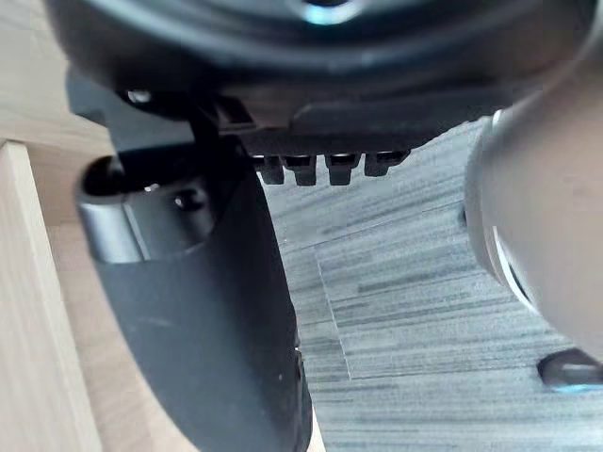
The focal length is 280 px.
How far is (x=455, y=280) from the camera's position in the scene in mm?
552

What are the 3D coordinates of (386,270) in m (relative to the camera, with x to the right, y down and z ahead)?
(0.168, 0.087, 0.605)

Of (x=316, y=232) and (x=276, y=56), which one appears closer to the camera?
(x=276, y=56)

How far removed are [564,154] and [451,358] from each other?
22.53 inches

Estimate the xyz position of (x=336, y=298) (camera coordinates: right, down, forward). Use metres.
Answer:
(0.067, 0.159, 0.654)

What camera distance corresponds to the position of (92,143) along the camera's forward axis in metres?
0.363

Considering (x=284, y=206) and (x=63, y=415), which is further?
(x=284, y=206)

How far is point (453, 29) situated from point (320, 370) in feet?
2.422

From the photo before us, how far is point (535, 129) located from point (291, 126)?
106 millimetres

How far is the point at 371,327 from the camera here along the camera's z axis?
24.61 inches

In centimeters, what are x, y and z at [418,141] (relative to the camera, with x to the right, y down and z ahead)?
(2.9, -2.3, 7.5)

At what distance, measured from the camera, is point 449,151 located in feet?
1.783

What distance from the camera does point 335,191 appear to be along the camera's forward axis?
0.641 metres

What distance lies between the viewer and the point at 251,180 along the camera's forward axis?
0.216ft

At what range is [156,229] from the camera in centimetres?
4.8

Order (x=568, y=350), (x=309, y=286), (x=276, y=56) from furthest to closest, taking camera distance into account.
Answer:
1. (x=309, y=286)
2. (x=568, y=350)
3. (x=276, y=56)

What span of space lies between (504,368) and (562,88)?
0.594 metres

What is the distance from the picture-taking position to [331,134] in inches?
2.66

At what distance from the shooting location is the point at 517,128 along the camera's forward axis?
0.389ft

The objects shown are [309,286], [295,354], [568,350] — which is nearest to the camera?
[295,354]

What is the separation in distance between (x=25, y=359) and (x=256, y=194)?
0.445 m

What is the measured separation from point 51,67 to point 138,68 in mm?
316
